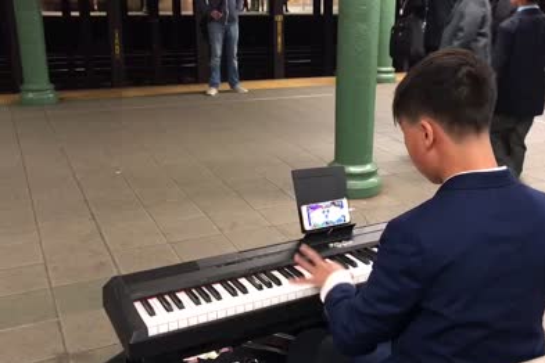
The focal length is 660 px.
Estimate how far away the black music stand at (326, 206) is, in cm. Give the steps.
Endpoints: (318, 167), (329, 243)
Real span: about 24.0 cm
Span in pixels = sqrt((329 - 318)^2 + (243 - 167)^2) = 77 px
Depth = focal length * real span / span in pixels = 660 * 24.0 / 77 = 205.7 cm
